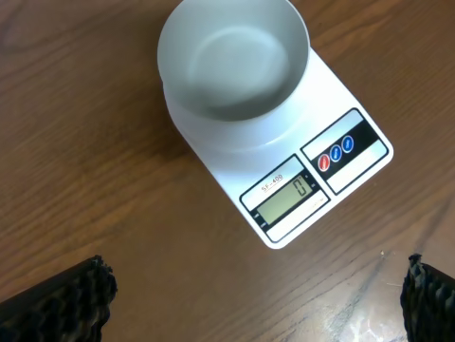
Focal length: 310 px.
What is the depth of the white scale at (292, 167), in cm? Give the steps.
Actual size ≈ 15.1 cm
Opposite edges: (213, 176), (339, 80)
Size in the image = √((339 - 213)² + (176 - 80)²) = 158 px
Distance from the camera = focal length · actual size / size in the image = 310 · 15.1 / 158 = 29.6 cm
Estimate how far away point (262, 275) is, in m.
0.29
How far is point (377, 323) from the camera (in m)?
0.28
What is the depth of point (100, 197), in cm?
31.1
